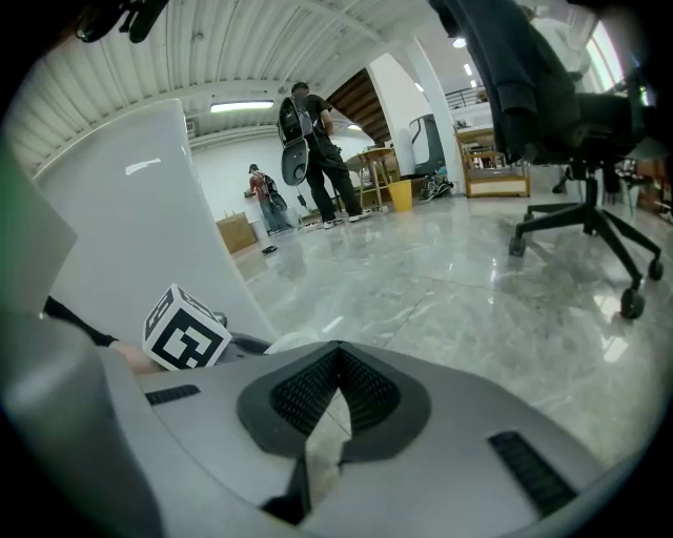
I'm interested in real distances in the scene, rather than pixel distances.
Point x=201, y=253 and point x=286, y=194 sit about 4.26 m from each other.
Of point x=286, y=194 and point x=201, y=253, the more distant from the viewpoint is point x=286, y=194.
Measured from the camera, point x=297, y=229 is 2.48 m away.
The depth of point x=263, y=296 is 0.60 m.
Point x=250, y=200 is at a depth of 3.39 m.
